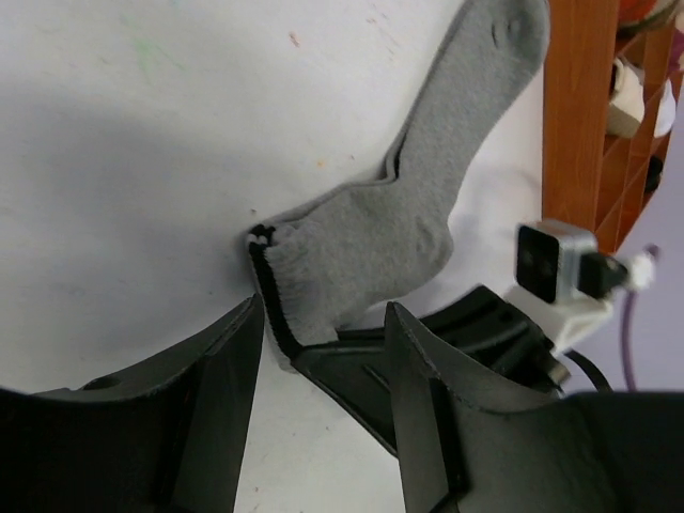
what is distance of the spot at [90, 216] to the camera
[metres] 0.142
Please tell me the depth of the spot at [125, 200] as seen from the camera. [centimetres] 14.8
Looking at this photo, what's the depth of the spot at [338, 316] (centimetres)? 23.3
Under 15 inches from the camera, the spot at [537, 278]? Yes
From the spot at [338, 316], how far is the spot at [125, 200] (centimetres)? 12.5
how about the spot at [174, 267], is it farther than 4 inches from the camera Yes
